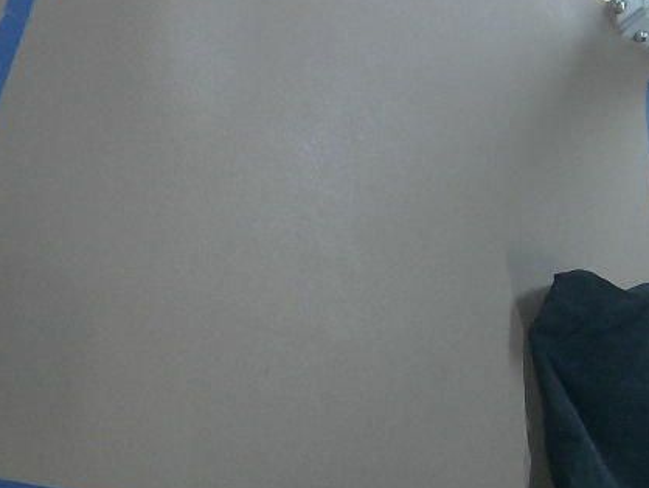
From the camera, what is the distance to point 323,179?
1.151ft

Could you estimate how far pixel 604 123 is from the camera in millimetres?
486

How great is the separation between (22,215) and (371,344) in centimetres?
15.8

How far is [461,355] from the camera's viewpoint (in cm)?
35.4

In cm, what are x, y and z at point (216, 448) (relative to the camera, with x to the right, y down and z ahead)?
(-4.1, 7.9, 27.3)

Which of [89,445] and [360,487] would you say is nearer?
[89,445]

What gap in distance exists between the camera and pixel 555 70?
1.577ft

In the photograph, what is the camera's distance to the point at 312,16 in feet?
1.281

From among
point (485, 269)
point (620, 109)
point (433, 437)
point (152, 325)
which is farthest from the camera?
point (620, 109)

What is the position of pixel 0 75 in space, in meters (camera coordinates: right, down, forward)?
(-0.130, -0.068, 0.289)

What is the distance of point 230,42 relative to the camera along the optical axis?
35.5 centimetres

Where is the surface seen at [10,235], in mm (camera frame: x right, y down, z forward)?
(-118, -3, 265)

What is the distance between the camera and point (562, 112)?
468 millimetres

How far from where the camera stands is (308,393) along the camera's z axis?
30.2 cm

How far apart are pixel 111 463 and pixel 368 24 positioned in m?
0.275

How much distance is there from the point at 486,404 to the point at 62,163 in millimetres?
223

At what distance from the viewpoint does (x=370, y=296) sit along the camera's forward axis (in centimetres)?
33.8

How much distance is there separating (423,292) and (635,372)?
119 mm

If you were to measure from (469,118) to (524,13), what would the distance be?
0.115 metres

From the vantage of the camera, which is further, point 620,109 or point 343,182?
point 620,109

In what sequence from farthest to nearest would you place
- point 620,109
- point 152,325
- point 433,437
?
point 620,109, point 433,437, point 152,325

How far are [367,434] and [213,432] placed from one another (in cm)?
7.1

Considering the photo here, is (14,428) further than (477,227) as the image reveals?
No
